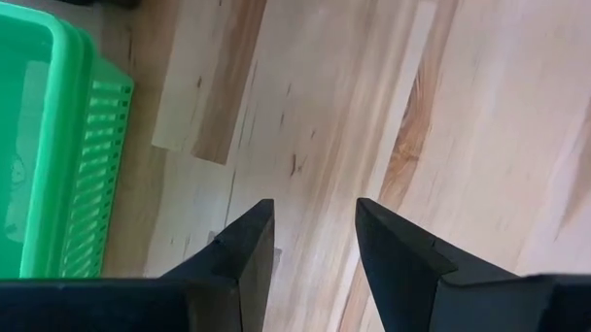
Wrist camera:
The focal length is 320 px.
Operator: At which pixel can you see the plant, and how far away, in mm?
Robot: not in the image
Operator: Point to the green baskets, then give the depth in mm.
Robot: column 46, row 157, 112 mm
